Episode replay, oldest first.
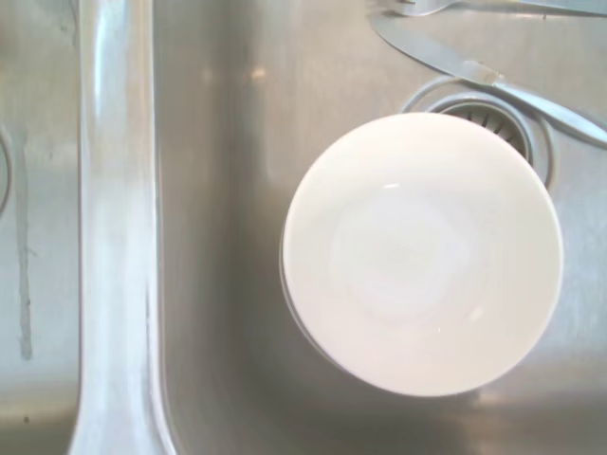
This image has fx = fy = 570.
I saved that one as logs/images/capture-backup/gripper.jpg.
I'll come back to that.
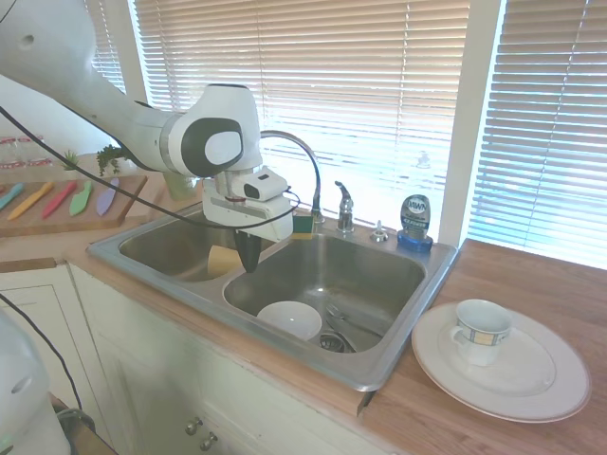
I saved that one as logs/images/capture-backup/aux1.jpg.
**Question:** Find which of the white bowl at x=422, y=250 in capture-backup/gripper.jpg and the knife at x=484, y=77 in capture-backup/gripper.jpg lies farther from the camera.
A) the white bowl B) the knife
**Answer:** B) the knife

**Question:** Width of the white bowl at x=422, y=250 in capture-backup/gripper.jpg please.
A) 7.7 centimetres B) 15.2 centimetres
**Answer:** B) 15.2 centimetres

